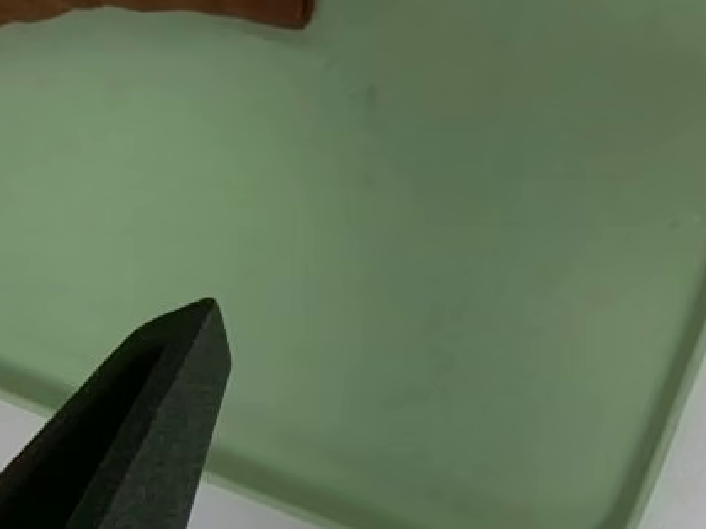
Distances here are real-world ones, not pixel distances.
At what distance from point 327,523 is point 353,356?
48mm

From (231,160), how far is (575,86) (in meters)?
0.098

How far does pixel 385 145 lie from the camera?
311 mm

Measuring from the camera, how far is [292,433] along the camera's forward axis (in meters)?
0.314

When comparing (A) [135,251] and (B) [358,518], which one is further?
(A) [135,251]

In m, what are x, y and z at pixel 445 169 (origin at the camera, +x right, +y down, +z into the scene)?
(0.026, -0.026, 0.306)

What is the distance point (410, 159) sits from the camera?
12.17 inches

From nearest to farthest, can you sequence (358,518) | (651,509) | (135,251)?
1. (651,509)
2. (358,518)
3. (135,251)

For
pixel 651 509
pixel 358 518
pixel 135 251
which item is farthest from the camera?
pixel 135 251

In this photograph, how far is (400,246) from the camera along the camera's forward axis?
309mm

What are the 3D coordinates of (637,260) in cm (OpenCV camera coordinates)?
(7.8, -0.1, 29.2)

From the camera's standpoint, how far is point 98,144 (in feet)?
1.092

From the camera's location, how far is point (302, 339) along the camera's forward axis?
1.032 feet

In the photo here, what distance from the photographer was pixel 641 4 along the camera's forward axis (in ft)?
0.967

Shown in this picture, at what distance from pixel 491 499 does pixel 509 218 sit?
78 mm

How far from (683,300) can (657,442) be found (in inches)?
1.55

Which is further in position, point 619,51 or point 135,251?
point 135,251

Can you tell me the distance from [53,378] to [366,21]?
5.35 inches

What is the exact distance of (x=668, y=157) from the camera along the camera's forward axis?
29.1 cm

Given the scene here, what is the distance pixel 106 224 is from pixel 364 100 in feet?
0.270

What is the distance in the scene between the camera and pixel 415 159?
309 millimetres

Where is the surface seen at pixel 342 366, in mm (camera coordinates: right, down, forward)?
(-2, 29, 311)

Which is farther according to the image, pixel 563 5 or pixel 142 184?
pixel 142 184
